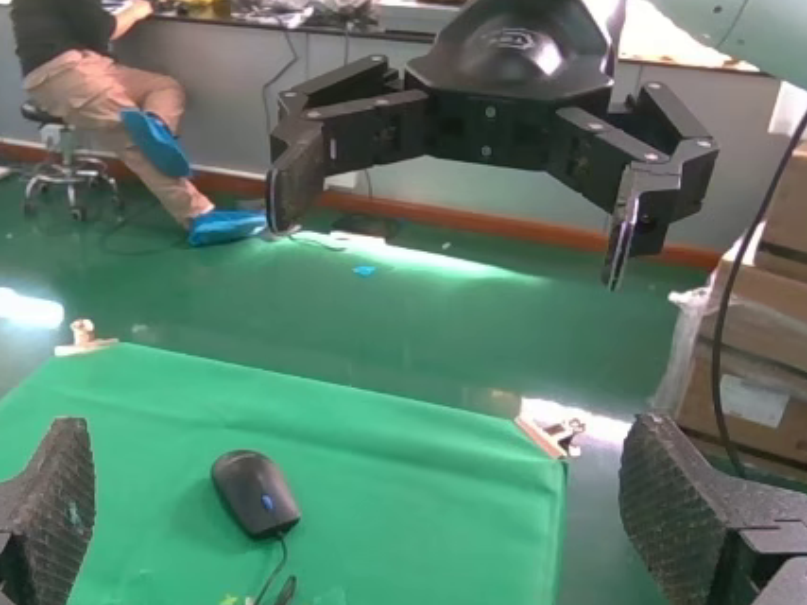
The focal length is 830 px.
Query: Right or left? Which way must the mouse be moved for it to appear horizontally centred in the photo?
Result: Right.
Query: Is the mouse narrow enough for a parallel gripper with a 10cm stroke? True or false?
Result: True.
